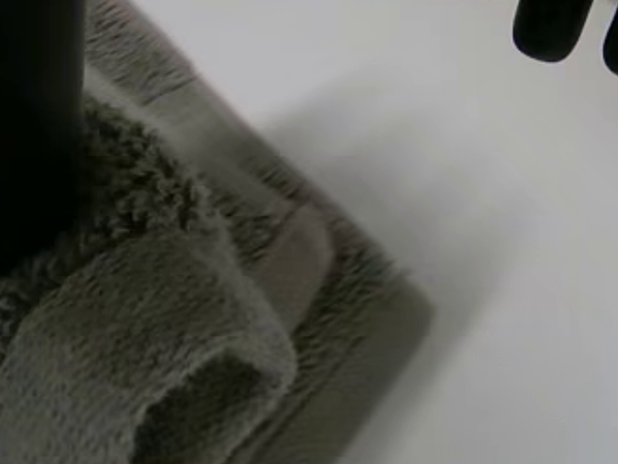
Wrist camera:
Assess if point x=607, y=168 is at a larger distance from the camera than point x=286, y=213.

Yes

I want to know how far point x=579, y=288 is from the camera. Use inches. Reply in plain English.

Point x=579, y=288 has a depth from the camera of 10.4 inches.

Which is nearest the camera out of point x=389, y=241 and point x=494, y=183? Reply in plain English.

Of point x=389, y=241 and point x=494, y=183, the camera is closer to point x=389, y=241.

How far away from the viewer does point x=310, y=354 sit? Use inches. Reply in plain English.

In this image, the depth of point x=310, y=354 is roughly 7.6 inches.

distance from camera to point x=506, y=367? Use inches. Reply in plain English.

Measured from the camera, point x=506, y=367 is 8.7 inches away.

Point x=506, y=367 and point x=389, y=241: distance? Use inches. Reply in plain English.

The distance separating point x=506, y=367 and point x=389, y=241 is roughly 2.0 inches.

